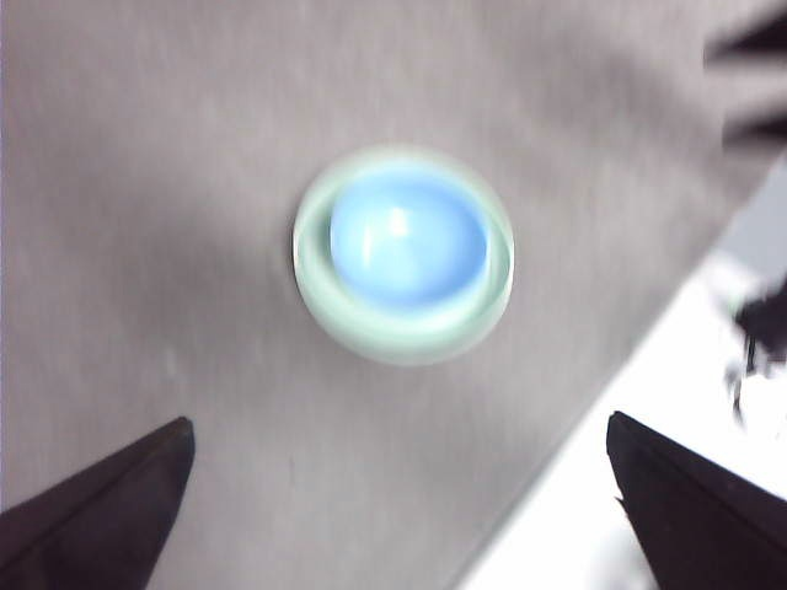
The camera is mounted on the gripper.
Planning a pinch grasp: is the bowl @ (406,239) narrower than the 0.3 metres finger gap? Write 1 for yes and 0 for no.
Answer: 1
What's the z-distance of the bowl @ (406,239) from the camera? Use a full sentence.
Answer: As far as I can tell, the bowl @ (406,239) is 0.527 metres from the camera.
